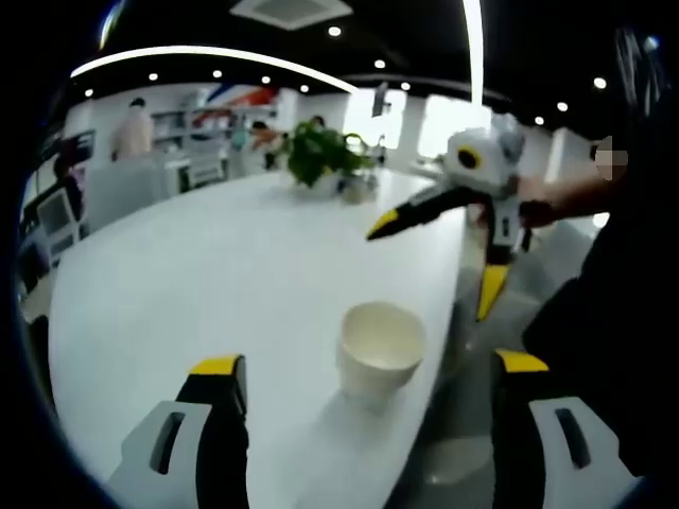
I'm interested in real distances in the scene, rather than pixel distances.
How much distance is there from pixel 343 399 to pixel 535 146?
561.9cm

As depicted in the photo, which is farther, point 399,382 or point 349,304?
point 349,304

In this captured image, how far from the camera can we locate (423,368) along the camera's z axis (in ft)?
0.89

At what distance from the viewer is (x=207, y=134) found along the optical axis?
344.5cm

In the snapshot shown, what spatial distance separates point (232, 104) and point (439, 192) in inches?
227.78

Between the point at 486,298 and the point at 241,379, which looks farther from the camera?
the point at 486,298

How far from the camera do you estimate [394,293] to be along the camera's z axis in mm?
405

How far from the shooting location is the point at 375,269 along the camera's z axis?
0.47 m

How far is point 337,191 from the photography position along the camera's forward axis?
0.91 m

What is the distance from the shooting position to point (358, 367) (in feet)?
0.51

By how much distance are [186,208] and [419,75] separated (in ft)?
16.05

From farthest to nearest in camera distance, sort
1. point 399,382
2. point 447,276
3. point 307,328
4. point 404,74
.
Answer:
1. point 404,74
2. point 447,276
3. point 307,328
4. point 399,382

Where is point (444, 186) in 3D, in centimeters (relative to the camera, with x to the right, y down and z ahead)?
(9.5, -8.7, 24.3)

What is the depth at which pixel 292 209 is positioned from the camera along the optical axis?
0.71 meters

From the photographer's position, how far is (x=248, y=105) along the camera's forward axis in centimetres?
397.8

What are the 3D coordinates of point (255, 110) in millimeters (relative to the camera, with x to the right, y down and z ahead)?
(-2625, -3670, 4181)

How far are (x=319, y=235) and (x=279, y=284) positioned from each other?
0.22 metres

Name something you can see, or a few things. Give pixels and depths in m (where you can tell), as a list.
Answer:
- floor [456, 456]
- potted green plant [325, 159]: 0.753 m
- white table [213, 286]: 0.341 m
- cream paper cup [380, 349]: 0.169 m
